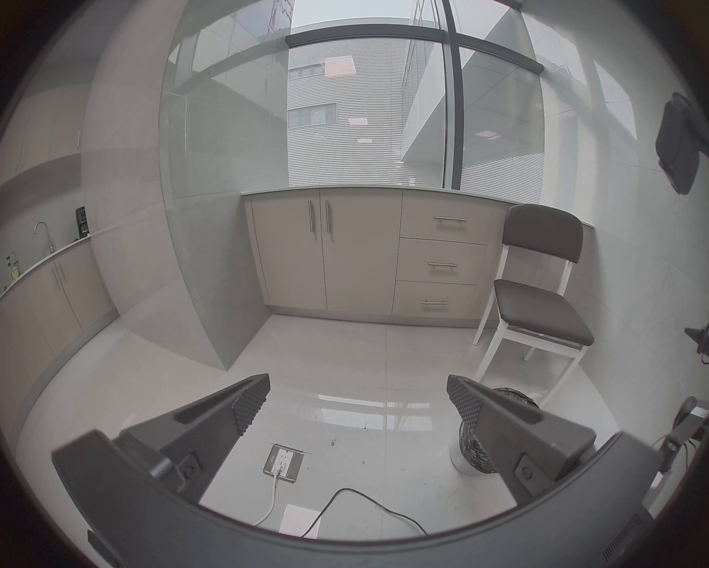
<question>How far away from the viewer does point (197, 161) sit in inches? Digits only.</question>
<answer>20</answer>
<question>From the camera's viewpoint, is point (504, 344) closer in than point (225, 362)? (Y/N)</question>
<answer>N.</answer>
<question>What's the range from the camera to point (449, 321) in inches? Digits only.</question>
<answer>44</answer>
<question>How far off is point (398, 170) from whoever took this picture in inches? Digits only.</question>
<answer>45</answer>
